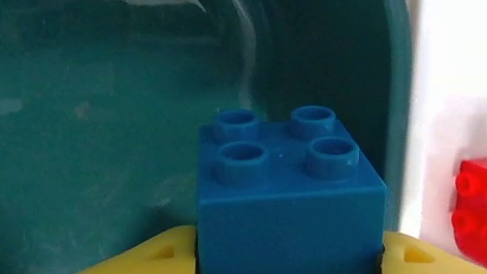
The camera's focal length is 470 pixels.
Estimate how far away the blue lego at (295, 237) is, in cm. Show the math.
Physical span: about 3.1 cm
Edge pixels: (198, 237), (383, 237)
Span in the image = 383 - 198 = 185 px
Distance = focal length * physical span / span in the image = 470 * 3.1 / 185 = 7.9 cm
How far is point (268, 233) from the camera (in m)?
0.077
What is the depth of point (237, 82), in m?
0.151
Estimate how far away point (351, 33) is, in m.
0.120
